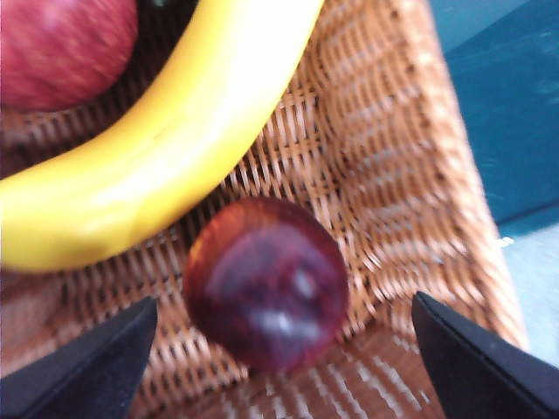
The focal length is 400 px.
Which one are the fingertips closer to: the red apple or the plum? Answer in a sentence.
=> It's the plum.
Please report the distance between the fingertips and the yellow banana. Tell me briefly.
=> Around 2.6 in to the yellow banana.
